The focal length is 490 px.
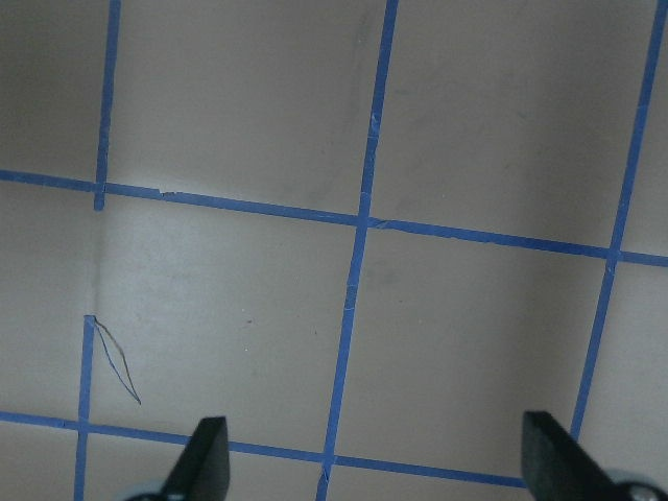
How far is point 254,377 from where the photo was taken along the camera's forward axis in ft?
1.551

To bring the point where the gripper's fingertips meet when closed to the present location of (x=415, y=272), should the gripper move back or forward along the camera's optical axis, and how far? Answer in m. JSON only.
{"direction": "forward", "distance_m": 0.297}

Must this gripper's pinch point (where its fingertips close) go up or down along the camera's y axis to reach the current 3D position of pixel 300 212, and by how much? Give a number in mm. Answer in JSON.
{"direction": "up", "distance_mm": 93}

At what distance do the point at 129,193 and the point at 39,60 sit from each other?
142 mm

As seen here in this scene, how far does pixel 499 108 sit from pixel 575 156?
8.3 cm

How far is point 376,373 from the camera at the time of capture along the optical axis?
1.545 feet

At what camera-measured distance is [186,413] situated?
478mm

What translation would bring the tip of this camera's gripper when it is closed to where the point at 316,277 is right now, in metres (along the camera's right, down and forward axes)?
(-0.030, -0.033, 0.299)

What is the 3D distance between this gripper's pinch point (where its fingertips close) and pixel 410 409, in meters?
0.336

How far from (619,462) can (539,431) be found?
1.464 ft

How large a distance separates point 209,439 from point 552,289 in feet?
1.332

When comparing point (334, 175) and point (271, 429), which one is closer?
point (334, 175)

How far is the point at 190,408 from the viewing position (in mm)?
478

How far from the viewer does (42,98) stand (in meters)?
0.438

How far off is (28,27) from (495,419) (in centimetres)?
56.6

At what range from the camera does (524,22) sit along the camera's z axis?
0.426m

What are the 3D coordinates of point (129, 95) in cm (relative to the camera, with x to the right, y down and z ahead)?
(-18.6, -14.0, 43.7)

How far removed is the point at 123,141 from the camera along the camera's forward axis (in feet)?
1.453

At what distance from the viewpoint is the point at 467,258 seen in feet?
1.492

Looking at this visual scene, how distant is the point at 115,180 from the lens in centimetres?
44.8

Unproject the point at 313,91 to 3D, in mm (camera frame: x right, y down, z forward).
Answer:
(-20, -143, 436)

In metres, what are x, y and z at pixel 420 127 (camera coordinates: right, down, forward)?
(0.076, -0.111, 0.439)

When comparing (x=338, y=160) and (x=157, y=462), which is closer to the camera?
(x=338, y=160)

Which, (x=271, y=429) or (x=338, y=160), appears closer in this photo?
(x=338, y=160)

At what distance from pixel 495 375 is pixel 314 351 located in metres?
0.176
